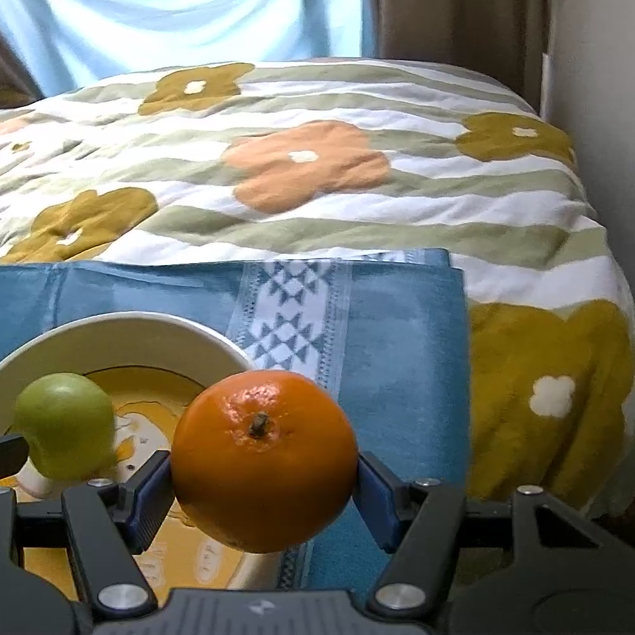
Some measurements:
Width-wise, the large orange at (262, 457) comes in at 51 mm.
Measured from the camera, the yellow bowl is 262 mm away.
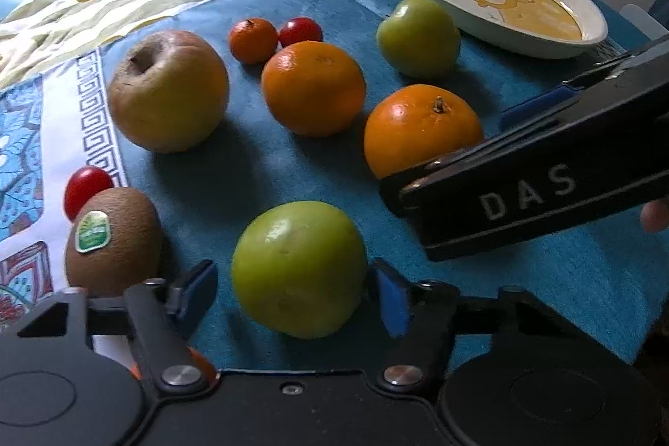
Width-wise, the green fruit at (300, 258) comes in at 47 mm.
Measured from the camera, the green fruit at (300, 258) is 120 mm away.
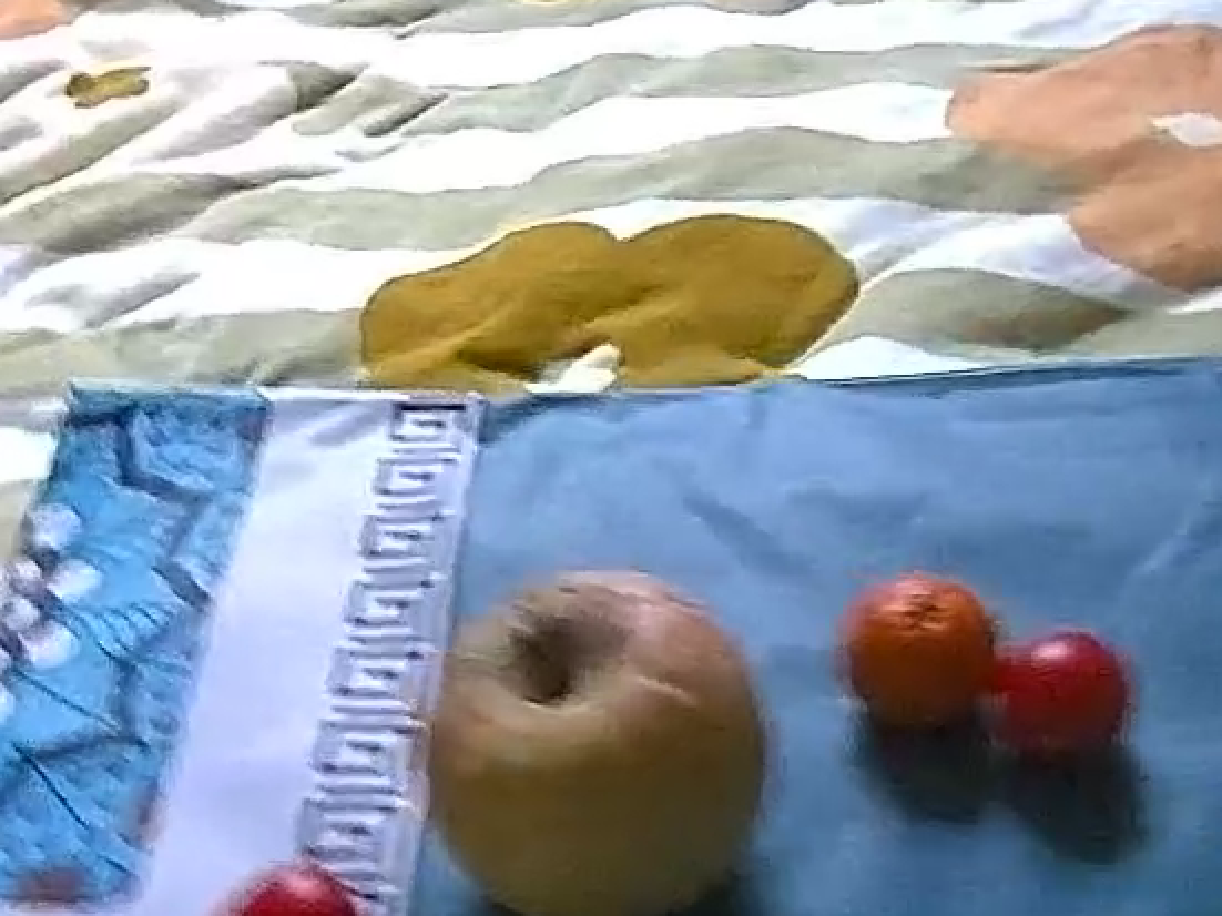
Width-wise, the small orange fruit at (914, 639) comes in at 35 mm.
Measured from the camera, the small orange fruit at (914, 639) is 365 mm away.
